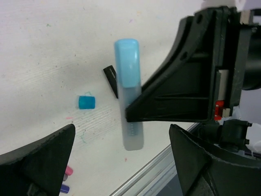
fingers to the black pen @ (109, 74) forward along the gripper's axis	19.5cm
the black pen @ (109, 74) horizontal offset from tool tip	left 4.3cm
